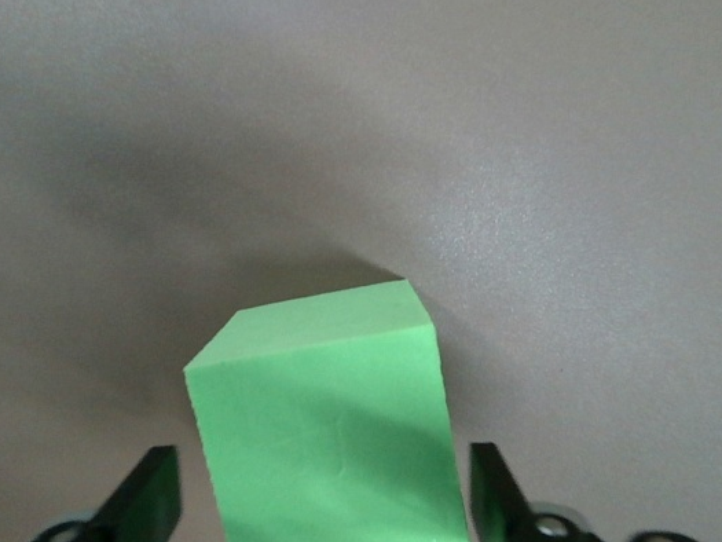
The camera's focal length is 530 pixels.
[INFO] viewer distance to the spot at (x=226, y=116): 0.177 metres
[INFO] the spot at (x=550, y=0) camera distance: 0.170 metres
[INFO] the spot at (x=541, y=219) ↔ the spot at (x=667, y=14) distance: 0.077 metres
